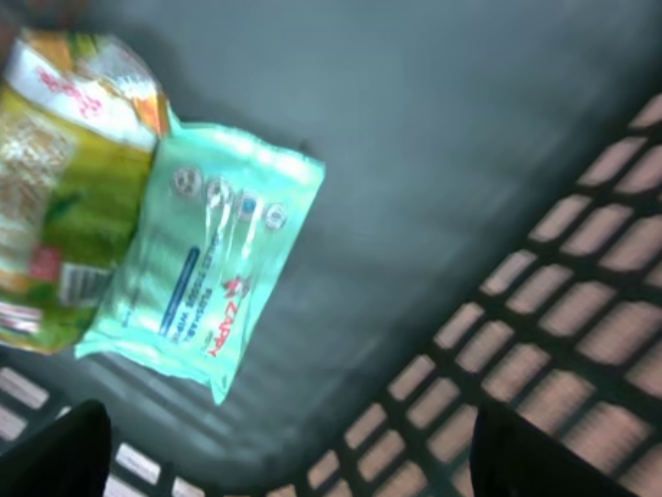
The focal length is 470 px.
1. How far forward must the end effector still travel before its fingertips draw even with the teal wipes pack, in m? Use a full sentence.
The remaining forward travel before the fingers are even with the teal wipes pack is 0.131 m.
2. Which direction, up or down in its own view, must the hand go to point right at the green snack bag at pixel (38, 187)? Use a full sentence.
Per the wrist feed, pointing the jaws at the green snack bag needs a move up.
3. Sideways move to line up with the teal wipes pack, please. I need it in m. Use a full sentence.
Laterally, the teal wipes pack lies away from the gripper tips by 0.037 m to the left.
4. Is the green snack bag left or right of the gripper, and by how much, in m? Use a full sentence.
Compared with the fingertips, the green snack bag sits off to the side by 0.105 m to the left.
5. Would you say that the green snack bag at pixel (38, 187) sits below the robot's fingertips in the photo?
No.
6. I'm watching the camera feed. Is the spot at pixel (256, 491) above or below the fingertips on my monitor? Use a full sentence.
In the photo, the spot at pixel (256, 491) is below the fingertips.
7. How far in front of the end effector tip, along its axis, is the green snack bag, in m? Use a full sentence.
Measured along the approach axis, the fingertips are short of the green snack bag by 0.121 m.
